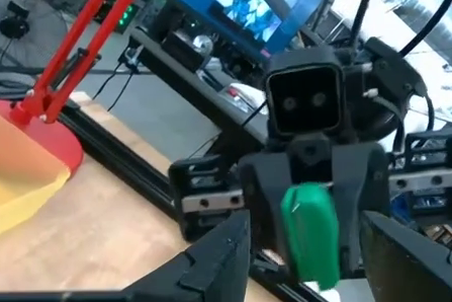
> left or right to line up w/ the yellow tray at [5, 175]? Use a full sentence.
To bring the tool in line with the yellow tray, nudge it left.
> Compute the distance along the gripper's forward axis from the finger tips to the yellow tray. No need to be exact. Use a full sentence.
In the gripper's forward direction, the gap from the tips to the yellow tray measures 26 centimeters.
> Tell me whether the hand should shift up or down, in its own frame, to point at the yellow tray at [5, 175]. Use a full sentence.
In the gripper's frame, pointing straight at the yellow tray at [5, 175] requires the gripper to move down.
